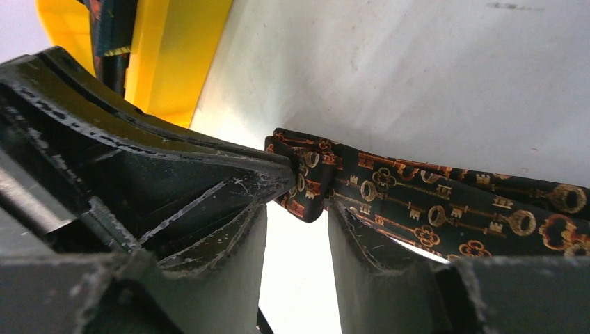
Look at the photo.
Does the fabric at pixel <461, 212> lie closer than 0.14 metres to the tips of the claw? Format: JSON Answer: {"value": true}
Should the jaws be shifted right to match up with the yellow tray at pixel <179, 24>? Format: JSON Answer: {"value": false}
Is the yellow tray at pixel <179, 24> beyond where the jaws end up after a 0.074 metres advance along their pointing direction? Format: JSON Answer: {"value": true}
